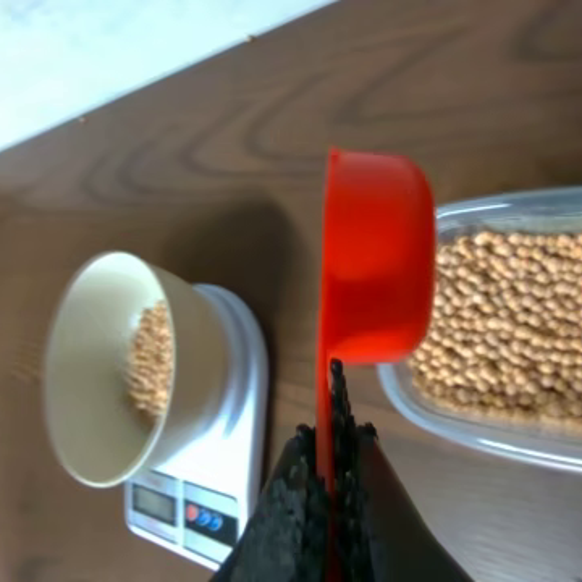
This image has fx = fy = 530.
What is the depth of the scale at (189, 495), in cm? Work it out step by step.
Physical span ≈ 20.8 cm
Opposite edges: (170, 549), (252, 316)
Span in pixels = √((252 - 170)² + (549 - 316)²) = 247 px
Depth = focal length · physical span / span in pixels = 530 · 20.8 / 247 = 44.6 cm
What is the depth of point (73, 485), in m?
0.56
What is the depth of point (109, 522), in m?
0.51
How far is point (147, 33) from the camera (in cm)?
49.8
